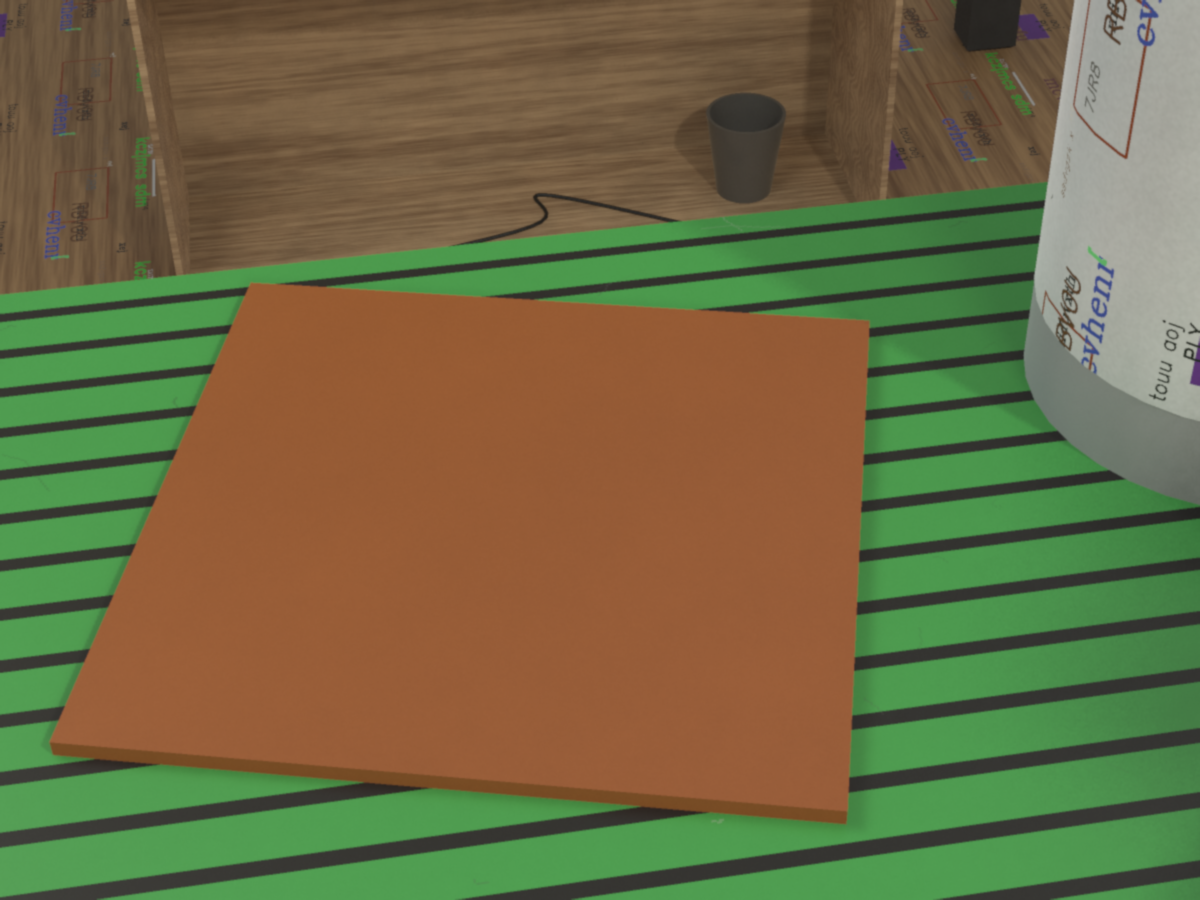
Prompt: what is distance of the spot at pixel (943, 463) to the camera
A rough figure will do. Answer in a sentence.
Response: Seen from the camera, the spot at pixel (943, 463) lies at a depth of 31 centimetres.

Prompt: the camera and the tile at (502, 556) more than 73 centimetres apart? (Y/N)
Response: N

Prompt: Checking: how far is the spot at pixel (501, 233) from my camera right now? A rough figure will do. Answer in a sentence.
Response: Looking through the camera, the spot at pixel (501, 233) is about 185 centimetres away.

Prompt: Distance of the spot at pixel (249, 652) from the lens? A rough figure will do. Answer in a sentence.
Response: The camera sees the spot at pixel (249, 652) at a depth of 28 centimetres.

Prompt: camera to the spot at pixel (21, 842) distance pls
A rough figure will do. Answer in a sentence.
Response: The depth of the spot at pixel (21, 842) is 26 centimetres.

Prompt: Measure how far the spot at pixel (841, 637) and the tile at (502, 556) are from each other. A rough figure will do. Answer in a sentence.
Response: Measured point to point, the spot at pixel (841, 637) and the tile at (502, 556) are 5 centimetres apart.

Prompt: How far is the spot at pixel (841, 637) from where the picture was taken? A rough figure will do. Answer in a sentence.
Response: In camera coordinates, the spot at pixel (841, 637) has a depth of 28 centimetres.

Prompt: What's the distance from my viewpoint to the spot at pixel (294, 736)? A rough figure will do. Answer in a sentence.
Response: In this image, the depth of the spot at pixel (294, 736) is roughly 27 centimetres.

